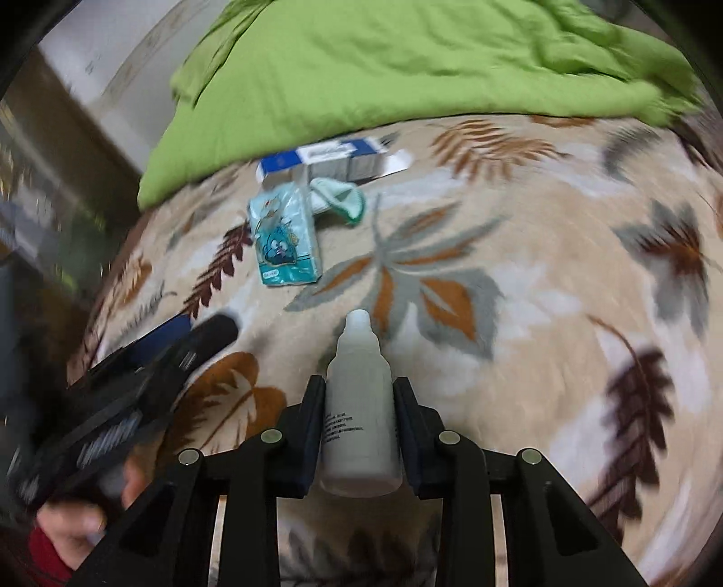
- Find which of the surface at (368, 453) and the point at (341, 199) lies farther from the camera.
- The point at (341, 199).
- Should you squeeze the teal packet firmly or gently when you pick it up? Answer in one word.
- Gently
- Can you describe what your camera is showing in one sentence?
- My gripper's black jaws are around a white bottle above a leaf-patterned fabric, with a teal packet, a blue and white box and a bright green cloth further back.
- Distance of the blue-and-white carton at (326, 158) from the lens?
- 20.6 centimeters.
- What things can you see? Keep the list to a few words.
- Bottle, teal packet, box, green cloth, patterned fabric
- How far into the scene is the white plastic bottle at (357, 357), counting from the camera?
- 11.5 centimeters.
